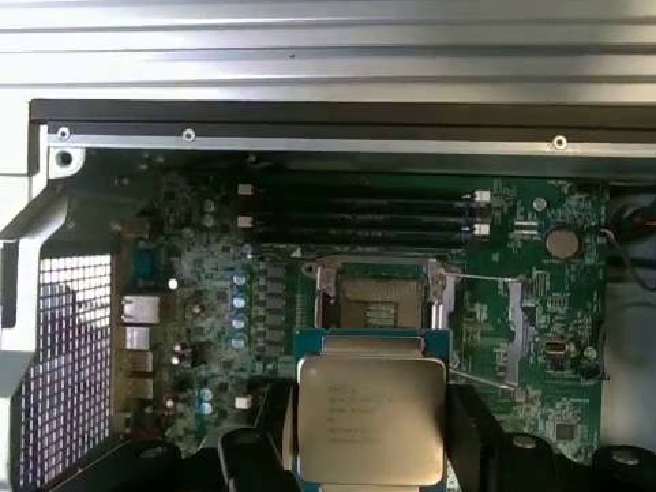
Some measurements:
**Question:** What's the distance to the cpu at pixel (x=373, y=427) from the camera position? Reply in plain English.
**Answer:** Estimated at 13.6 cm.

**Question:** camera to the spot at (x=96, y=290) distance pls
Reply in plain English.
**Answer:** Roughly 29.8 cm.

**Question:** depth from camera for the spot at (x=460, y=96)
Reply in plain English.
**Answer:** I'd say 36.5 cm.

